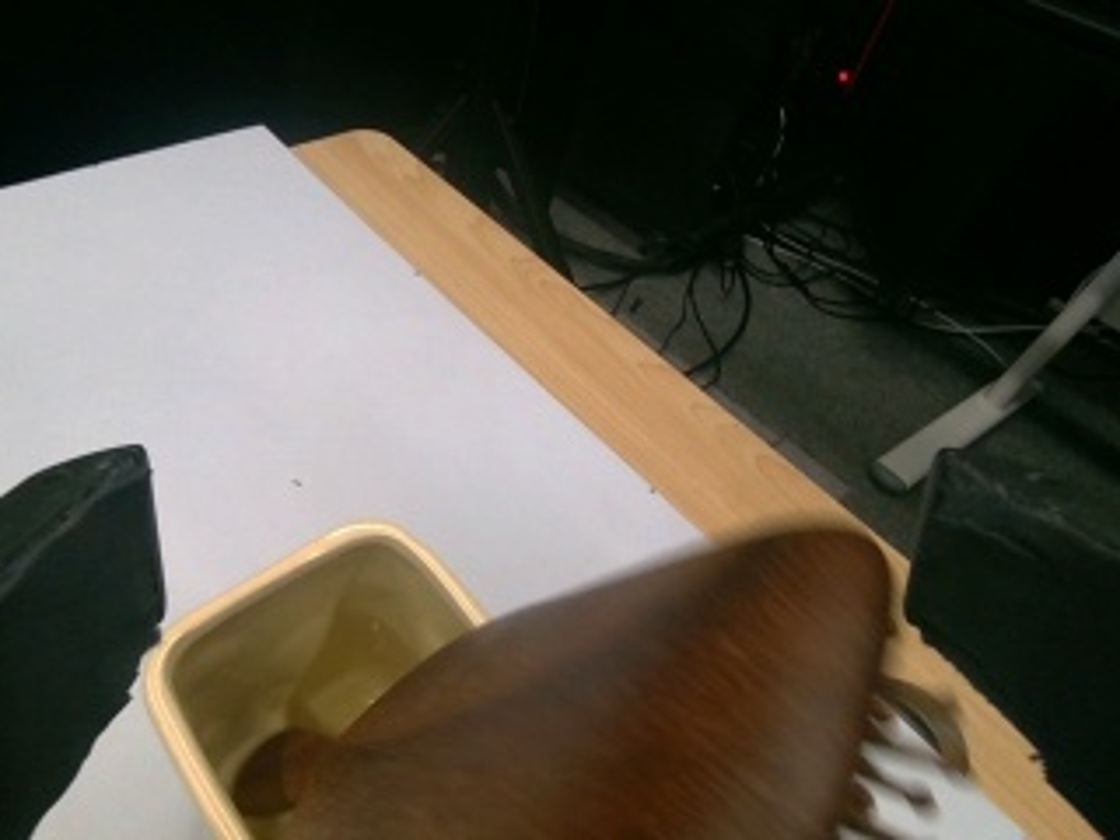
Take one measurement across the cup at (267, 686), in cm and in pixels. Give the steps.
Real size ≈ 8.1 cm
Edges: (183, 772), (411, 540)
Apparent size = √((411 − 183)² + (772 − 540)²) = 325 px
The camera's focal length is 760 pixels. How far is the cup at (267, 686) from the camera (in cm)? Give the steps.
Depth = focal length × real size ÷ apparent size = 760 × 8.1 ÷ 325 = 18.9 cm
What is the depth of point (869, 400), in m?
1.531
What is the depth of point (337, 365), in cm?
41.7
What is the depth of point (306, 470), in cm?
36.7
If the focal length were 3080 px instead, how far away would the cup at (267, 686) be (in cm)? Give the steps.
Depth = focal length × real size ÷ apparent size = 3080 × 8.1 ÷ 325 = 76.8 cm
